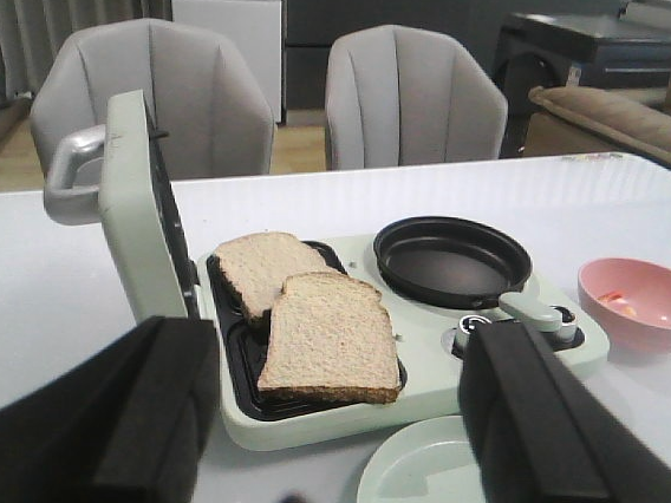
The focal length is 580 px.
Query: Pixel column 461, row 112 is less than 2600 millimetres from camera, true?
Result: yes
Query: Estimate the camera's range to pixel column 412, row 325.
Result: 530 millimetres
Query: Find the depth of pixel column 535, row 40.
Result: 2180 millimetres
Query: closer to camera: pixel column 162, row 237 or pixel column 557, row 384?
Result: pixel column 557, row 384
Query: Please compare pixel column 359, row 99 and pixel column 181, row 402 and say which is nearer to the camera.
Result: pixel column 181, row 402
Query: Tell me how far it is between pixel column 359, row 99 and pixel column 412, row 325.
Result: 957 millimetres
